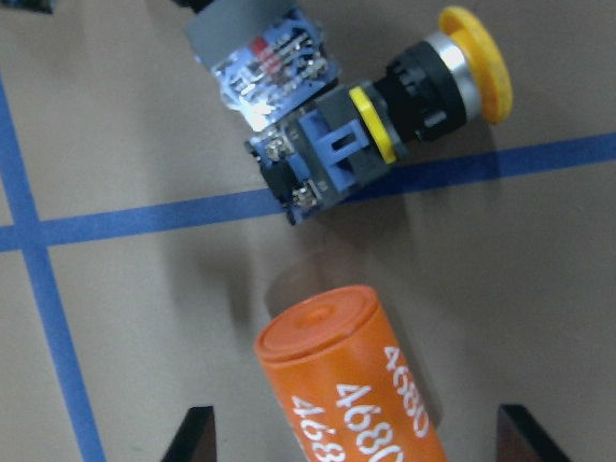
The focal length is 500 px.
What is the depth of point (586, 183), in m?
0.181
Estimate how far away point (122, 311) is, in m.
0.192
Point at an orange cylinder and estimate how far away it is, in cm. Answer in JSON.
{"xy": [331, 357], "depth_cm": 14.8}
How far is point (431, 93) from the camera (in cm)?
14.3
